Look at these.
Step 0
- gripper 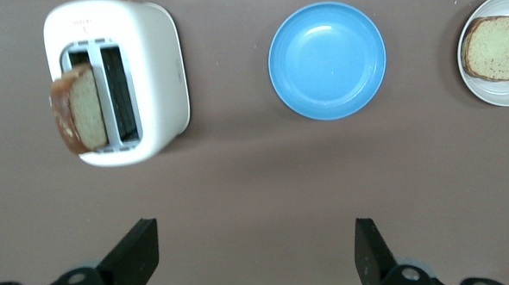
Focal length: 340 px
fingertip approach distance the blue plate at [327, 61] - 42.8 cm
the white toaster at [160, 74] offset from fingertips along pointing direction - 31.1 cm
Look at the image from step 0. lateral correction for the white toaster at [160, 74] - left
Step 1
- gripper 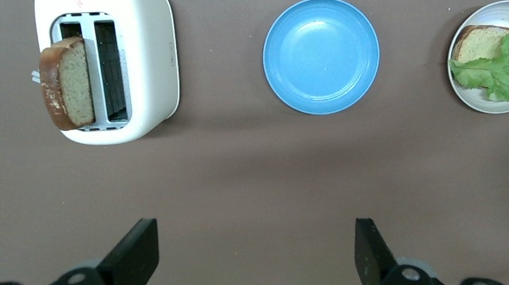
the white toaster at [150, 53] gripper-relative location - left: 16.1 cm, then up: 9.9 cm, then forward: 28.8 cm
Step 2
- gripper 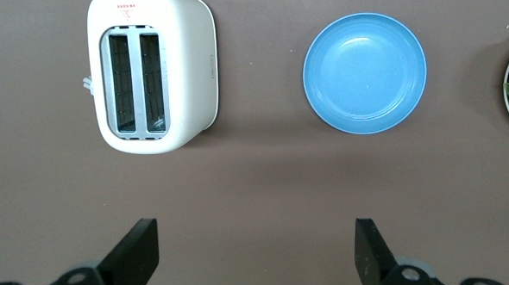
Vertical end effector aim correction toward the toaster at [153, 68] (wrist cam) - up
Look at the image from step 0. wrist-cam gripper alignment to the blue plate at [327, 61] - right: 9.4 cm, then up: 9.1 cm
